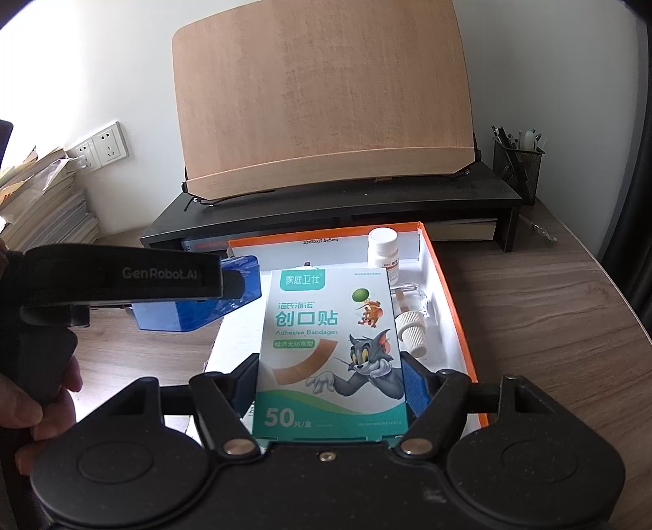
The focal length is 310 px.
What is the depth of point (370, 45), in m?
0.288
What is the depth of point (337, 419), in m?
0.112
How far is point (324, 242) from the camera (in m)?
0.351
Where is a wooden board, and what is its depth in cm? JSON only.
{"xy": [290, 92], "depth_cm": 32.6}
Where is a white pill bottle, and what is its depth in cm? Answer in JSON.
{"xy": [383, 240], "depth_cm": 29.3}
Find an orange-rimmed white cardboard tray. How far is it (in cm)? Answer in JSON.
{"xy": [336, 247], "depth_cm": 35.4}
